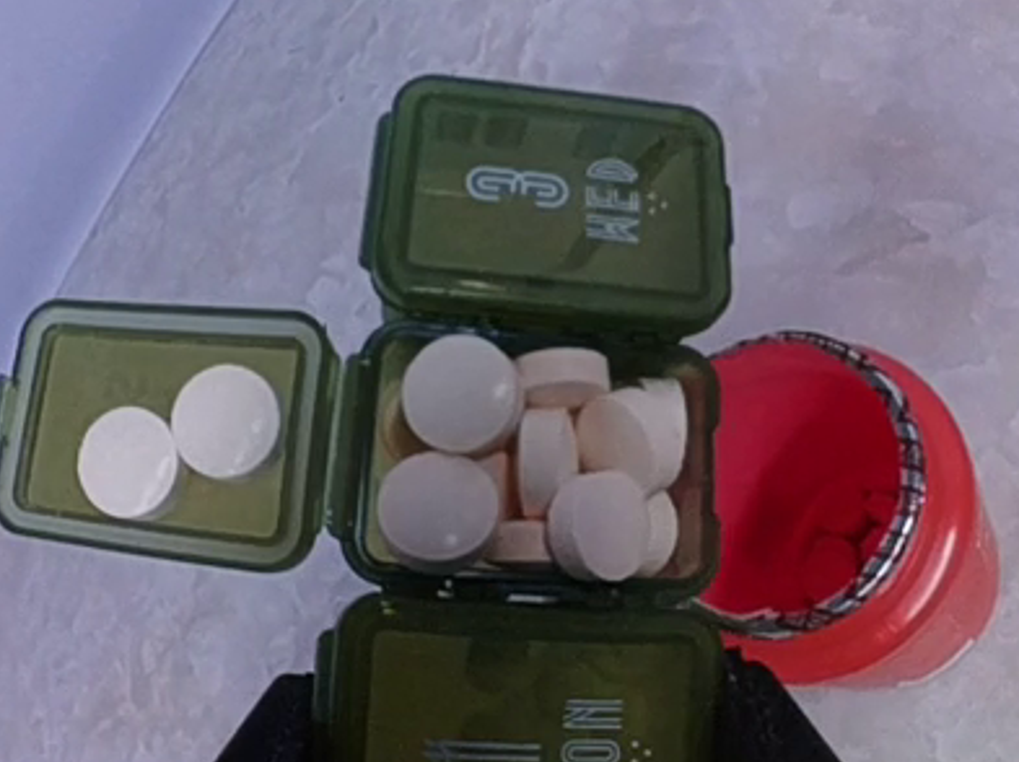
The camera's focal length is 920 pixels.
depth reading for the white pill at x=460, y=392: 0.09m
